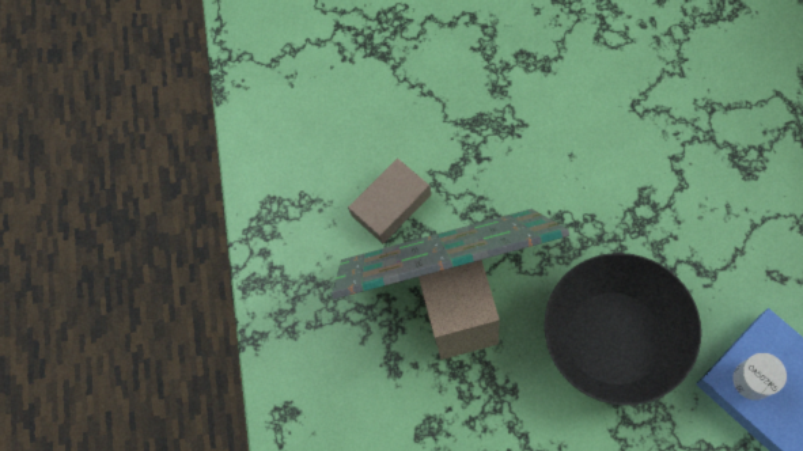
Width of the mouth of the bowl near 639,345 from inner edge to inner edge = 116 millimetres
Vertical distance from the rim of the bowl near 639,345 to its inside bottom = 41 millimetres
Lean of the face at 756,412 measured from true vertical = 90°
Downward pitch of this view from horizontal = 69°
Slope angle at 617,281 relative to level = 50°
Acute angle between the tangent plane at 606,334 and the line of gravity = 90°
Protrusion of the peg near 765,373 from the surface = 29 millimetres
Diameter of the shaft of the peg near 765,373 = 31 millimetres
